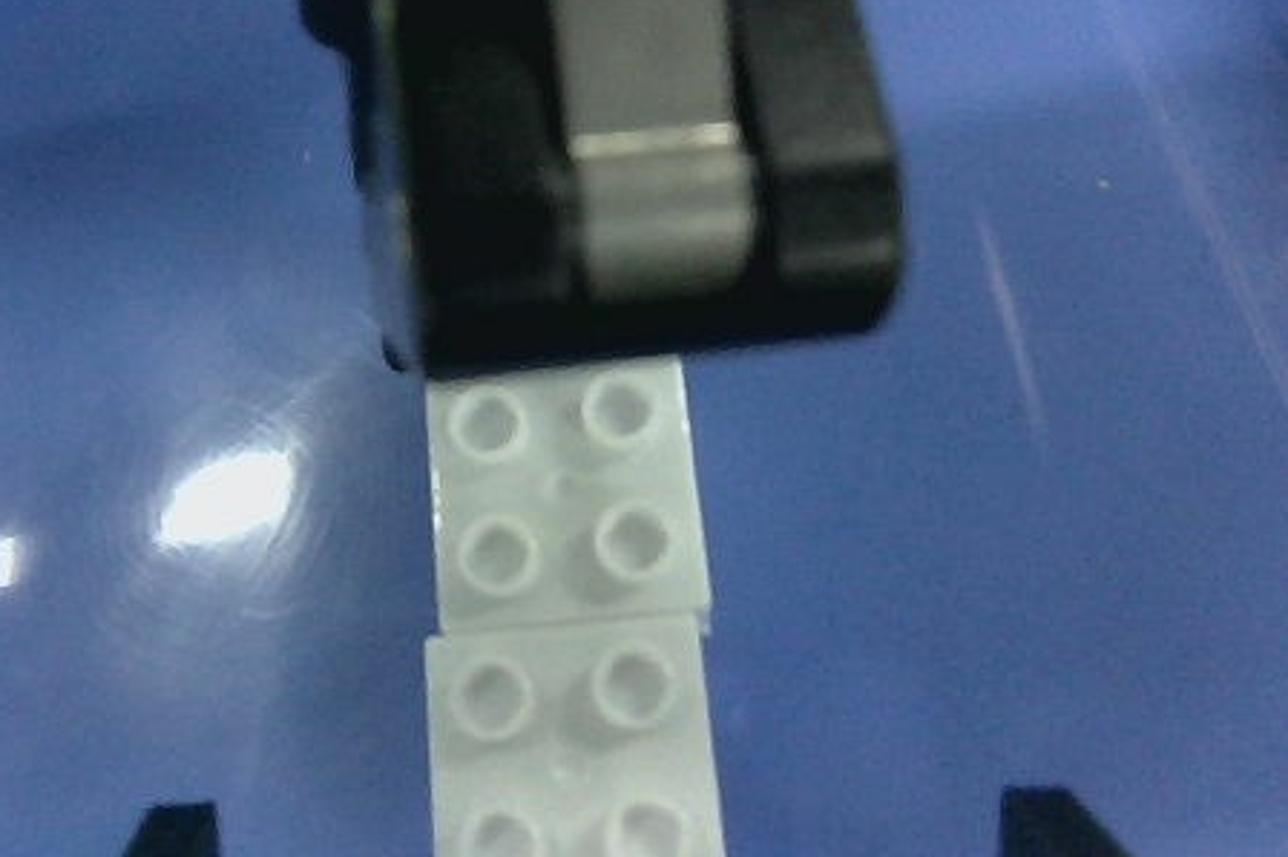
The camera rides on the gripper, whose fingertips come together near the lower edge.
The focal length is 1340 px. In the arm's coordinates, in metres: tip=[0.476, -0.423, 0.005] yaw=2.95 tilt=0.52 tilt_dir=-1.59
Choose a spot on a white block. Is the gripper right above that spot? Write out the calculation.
White block: at (570, 752)
Going straight down, the gripper lands at: (601, 832)
Error right in the picture ≈ -0.002 m
Error up in the picture ≈ 0.007 m
Picture right, in the arm's axes = (cos(yaw), sin(yaw)) = (cos(2.95), sin(2.95)) = (-0.982, 0.190)
Picture up, in the arm's axes = (-sin(yaw), cos(yaw)) = (-0.190, -0.982)
Move = error right × picture right + error up × picture up = -0.002 × (-0.982, 0.190) + 0.007 × (-0.190, -0.982) = (0.001, -0.007) m
Goal = tip + move = (0.476, -0.423) + (0.001, -0.007) = (0.477, -0.430) m
Distance to move = √(0.001² + (-0.007)²) = 0.007 m
Lined up (within 0.02 m)? 0.007 < 0.02, so yes
